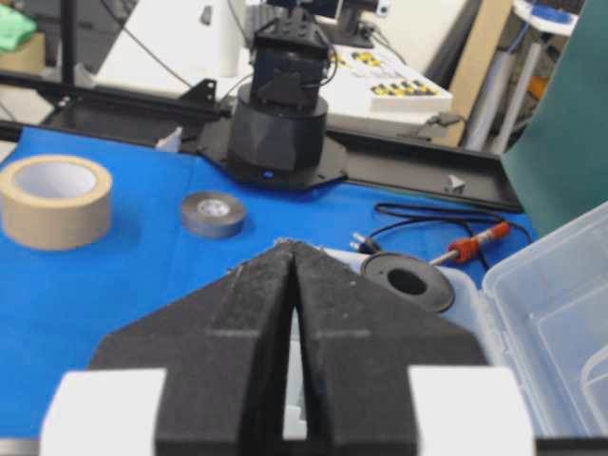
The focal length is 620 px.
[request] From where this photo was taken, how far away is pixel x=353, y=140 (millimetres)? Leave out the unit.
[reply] 969
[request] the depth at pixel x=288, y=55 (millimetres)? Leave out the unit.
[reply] 722
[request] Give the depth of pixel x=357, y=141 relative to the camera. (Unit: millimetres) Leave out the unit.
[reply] 968
